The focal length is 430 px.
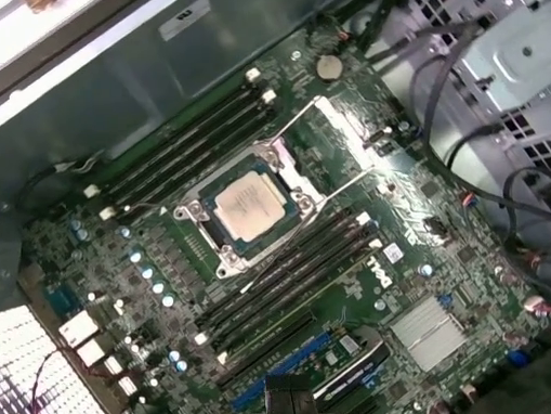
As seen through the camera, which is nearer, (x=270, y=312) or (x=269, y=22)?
(x=269, y=22)

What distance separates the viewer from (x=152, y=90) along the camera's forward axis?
274 millimetres

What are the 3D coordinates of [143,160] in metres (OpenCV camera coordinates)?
(-0.101, -0.035, 0.326)

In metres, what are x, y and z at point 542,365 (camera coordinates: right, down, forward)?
(0.187, 0.111, 0.299)

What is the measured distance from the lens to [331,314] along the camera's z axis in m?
0.329

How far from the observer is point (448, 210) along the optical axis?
0.340 m

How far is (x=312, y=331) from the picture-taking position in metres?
0.327

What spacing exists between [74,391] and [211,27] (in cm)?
24.0

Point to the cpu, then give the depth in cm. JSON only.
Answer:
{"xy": [249, 207], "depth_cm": 32.3}

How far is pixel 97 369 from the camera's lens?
0.980 ft

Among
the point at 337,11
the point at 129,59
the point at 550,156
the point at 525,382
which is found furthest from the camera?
the point at 337,11

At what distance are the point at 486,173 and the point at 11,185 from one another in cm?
34.9

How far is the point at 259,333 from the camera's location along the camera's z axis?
1.052 ft

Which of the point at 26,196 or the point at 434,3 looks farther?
the point at 434,3

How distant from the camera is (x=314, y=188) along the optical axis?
1.054ft

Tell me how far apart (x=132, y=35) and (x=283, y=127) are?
0.165 m

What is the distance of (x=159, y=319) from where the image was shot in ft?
1.054

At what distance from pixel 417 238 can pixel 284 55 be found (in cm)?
17.7
